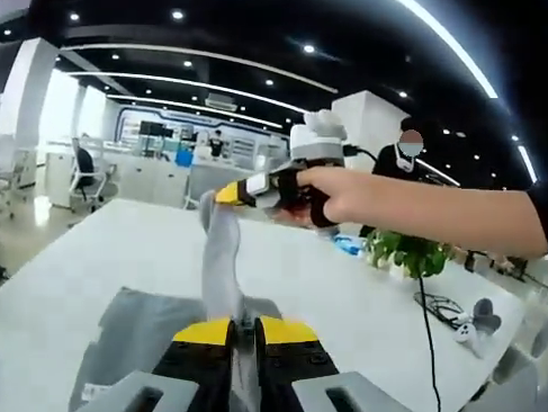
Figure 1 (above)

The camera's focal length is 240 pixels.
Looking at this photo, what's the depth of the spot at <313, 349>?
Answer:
3.1 inches
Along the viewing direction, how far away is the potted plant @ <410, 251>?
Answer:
30.6 inches
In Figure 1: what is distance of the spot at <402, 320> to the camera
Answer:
22.1 inches
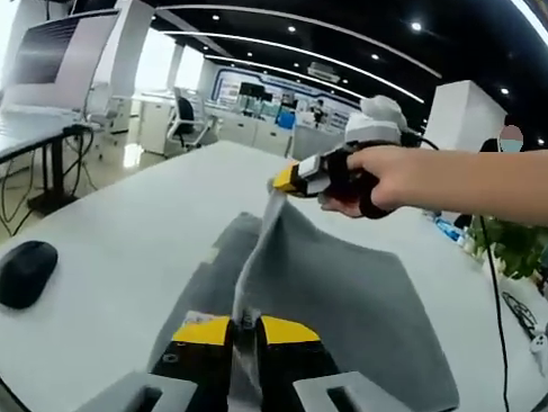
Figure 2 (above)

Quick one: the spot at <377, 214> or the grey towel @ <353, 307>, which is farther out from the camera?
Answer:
The grey towel @ <353, 307>
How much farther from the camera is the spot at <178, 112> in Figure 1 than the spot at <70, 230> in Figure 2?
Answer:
203.4 inches
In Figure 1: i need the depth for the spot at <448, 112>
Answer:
124.1 inches
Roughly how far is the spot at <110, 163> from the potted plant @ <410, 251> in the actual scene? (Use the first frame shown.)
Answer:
121.1 inches
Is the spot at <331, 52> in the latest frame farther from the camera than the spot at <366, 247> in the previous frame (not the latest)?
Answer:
Yes
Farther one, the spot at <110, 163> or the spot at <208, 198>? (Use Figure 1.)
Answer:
The spot at <110, 163>
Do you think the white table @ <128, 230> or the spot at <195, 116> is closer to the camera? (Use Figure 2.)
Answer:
The white table @ <128, 230>
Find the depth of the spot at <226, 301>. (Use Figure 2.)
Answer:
9.5 inches
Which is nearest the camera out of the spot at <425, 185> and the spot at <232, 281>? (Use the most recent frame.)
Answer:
The spot at <425, 185>
